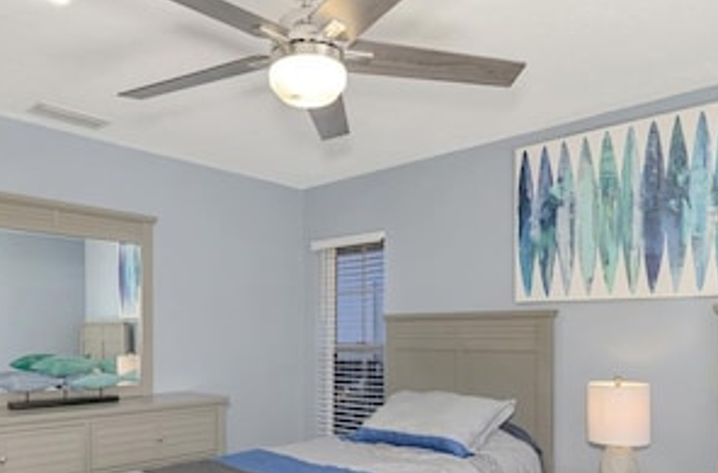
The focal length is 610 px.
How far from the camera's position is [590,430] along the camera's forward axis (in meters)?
2.60

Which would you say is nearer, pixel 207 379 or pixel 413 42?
pixel 413 42

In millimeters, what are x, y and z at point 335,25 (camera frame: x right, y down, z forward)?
(-60, -541, 1736)

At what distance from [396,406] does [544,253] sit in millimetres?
1132

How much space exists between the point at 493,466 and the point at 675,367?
3.15 ft

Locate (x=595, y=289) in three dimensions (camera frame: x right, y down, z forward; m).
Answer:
(1.18, 0.28, 3.05)

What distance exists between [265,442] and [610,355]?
242 cm

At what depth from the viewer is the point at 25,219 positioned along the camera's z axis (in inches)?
128

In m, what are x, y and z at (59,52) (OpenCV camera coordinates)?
(-1.19, -0.71, 2.59)

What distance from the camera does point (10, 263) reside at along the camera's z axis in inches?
125

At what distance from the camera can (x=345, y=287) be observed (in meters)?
4.40

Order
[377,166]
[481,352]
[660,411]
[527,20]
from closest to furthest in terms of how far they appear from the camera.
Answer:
[527,20], [660,411], [481,352], [377,166]

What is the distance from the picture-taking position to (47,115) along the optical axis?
3269 millimetres

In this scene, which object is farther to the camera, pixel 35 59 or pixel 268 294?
pixel 268 294

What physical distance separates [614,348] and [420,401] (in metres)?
1.01

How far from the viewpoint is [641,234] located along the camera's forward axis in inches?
115

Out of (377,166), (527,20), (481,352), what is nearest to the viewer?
(527,20)

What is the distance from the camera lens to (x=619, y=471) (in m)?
2.58

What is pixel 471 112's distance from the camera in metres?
3.21

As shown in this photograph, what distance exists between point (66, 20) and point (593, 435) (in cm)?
265

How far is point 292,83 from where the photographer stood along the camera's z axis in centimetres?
170

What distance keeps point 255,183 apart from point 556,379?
8.01ft

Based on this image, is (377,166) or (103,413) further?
(377,166)
